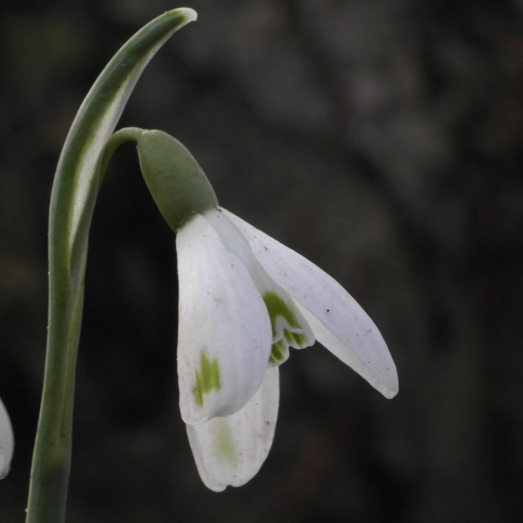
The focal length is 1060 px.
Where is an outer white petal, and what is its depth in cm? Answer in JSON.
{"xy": [217, 326], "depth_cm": 10.8}
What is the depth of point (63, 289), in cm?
11.8
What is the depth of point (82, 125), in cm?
11.7
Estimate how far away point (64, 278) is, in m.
0.12
